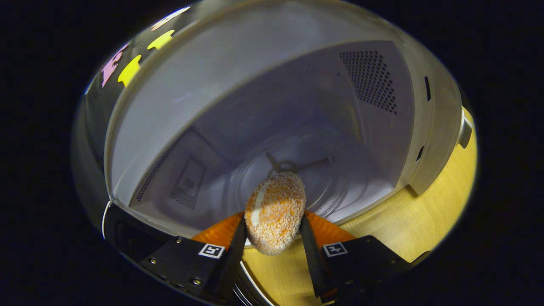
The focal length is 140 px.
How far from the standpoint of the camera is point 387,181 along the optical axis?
0.121 m

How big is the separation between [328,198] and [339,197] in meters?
0.016

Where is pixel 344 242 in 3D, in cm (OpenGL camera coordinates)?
(4.7, -6.4, -6.4)

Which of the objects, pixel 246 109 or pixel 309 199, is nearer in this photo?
pixel 309 199

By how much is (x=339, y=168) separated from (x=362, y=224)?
0.334 ft

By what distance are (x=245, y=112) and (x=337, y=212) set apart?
28.3 centimetres

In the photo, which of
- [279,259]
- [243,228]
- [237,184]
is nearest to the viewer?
[243,228]

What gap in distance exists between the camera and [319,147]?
235 mm

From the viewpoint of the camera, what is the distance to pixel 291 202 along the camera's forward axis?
0.382 feet

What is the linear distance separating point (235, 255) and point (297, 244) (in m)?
0.135

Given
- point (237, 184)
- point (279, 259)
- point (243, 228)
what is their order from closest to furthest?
point (243, 228)
point (279, 259)
point (237, 184)

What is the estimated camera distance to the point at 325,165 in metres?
0.200

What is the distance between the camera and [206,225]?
17.4 centimetres

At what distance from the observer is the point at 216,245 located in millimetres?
64

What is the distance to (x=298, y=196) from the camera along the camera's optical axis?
12.3 centimetres

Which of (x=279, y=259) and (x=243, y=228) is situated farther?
(x=279, y=259)

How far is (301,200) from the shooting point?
0.122m

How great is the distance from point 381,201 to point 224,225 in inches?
7.50

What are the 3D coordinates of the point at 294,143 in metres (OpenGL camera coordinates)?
(0.046, 0.029, -0.276)

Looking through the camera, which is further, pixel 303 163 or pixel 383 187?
pixel 303 163

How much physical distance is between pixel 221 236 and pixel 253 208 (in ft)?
0.140

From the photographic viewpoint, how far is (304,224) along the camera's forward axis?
0.109 meters

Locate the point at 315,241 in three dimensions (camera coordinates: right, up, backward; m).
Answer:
(0.031, -0.069, -0.076)
